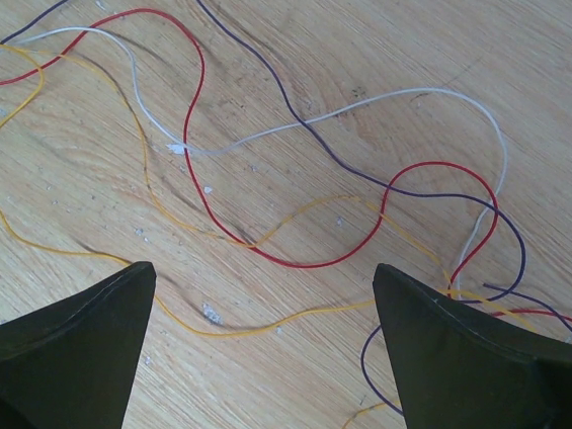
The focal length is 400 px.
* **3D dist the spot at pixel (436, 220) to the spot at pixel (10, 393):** 259 mm
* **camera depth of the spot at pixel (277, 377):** 264 mm
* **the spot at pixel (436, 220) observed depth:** 275 mm
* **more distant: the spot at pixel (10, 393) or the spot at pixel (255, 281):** the spot at pixel (255, 281)
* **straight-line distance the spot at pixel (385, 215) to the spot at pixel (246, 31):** 162 mm
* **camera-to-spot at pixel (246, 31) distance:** 283 mm
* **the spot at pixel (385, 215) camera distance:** 275 mm
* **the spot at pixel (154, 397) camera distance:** 262 mm
